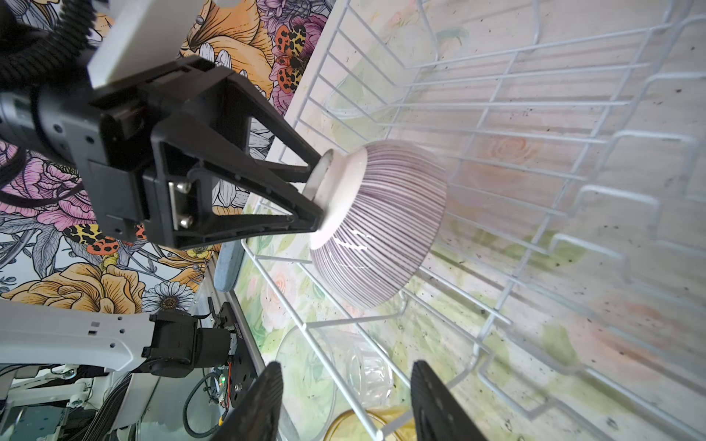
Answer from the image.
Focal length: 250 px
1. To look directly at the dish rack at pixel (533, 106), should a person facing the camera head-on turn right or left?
left
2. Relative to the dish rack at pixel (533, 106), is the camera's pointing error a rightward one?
no
